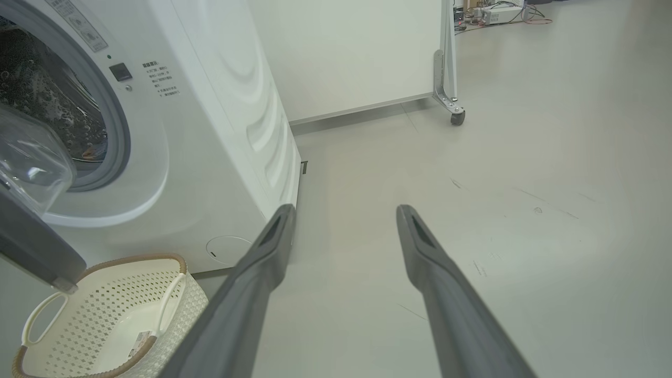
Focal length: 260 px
far object the spot at [340, 228] vs the white partition seen at [347, 52] ... the white partition seen at [347, 52]
measured depth of the caster seen at [457, 116] ... 93.6 centimetres
the spot at [282, 354] rearward offset from the spot at [77, 266] ... 17.5 centimetres
estimated 3D distance, the white partition seen at [347, 52] to the spot at [282, 354] ... 94.0 centimetres
the spot at [125, 130] camera range ... 40.7 centimetres
the spot at [77, 266] to the caster seen at [457, 116] straight line ... 106.6 centimetres
